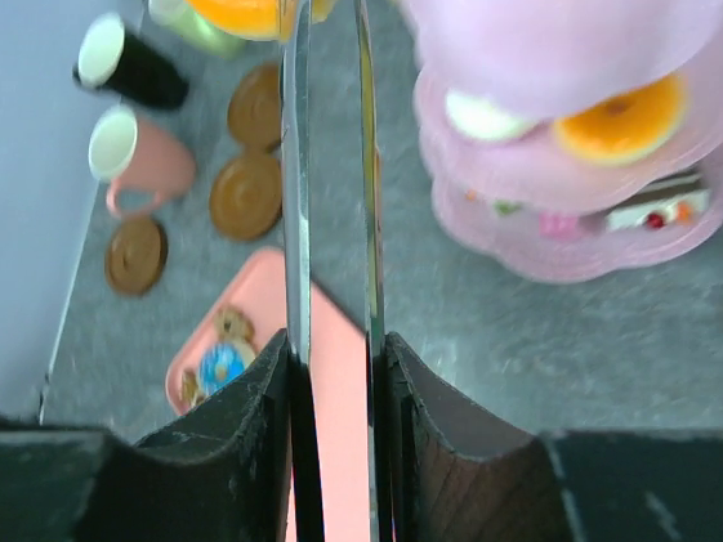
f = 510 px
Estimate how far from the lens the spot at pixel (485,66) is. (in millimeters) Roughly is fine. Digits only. 258
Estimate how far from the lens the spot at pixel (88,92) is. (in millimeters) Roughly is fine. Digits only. 769
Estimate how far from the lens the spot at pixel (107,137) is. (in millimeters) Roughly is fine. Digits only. 580
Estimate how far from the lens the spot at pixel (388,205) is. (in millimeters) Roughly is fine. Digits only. 507
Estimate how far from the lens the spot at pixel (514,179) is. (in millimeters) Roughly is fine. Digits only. 338
